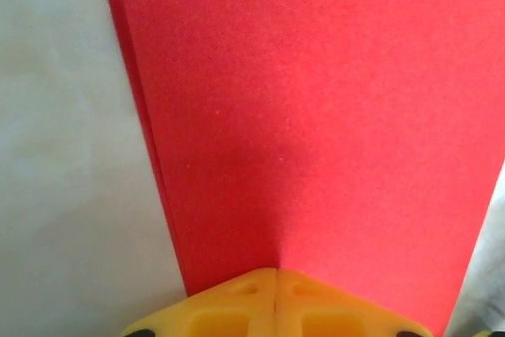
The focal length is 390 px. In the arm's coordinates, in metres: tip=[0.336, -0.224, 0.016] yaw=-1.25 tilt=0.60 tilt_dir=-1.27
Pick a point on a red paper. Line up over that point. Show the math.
Red paper: at (329, 107)
Going straight down, the gripper lands at: (271, 283)
Error right in the image ≈ 0.012 m
Error up in the image ≈ 0.043 m
Image right, in the arm's axes = (cos(yaw), sin(yaw)) = (cos(-1.25), sin(-1.25)) = (0.315, -0.949)
Image up, in the arm's axes = (-sin(yaw), cos(yaw)) = (0.949, 0.315)
Move = error right × image right + error up × image up = 0.012 × (0.315, -0.949) + 0.043 × (0.949, 0.315) = (0.045, 0.002) m
Target = tip + move = (0.336, -0.224) + (0.045, 0.002) = (0.381, -0.222) m
Distance to move = √(0.045² + 0.002²) = 0.045 m
Lined up before moving (within 0.02 m)? 0.045 ≥ 0.02, so no
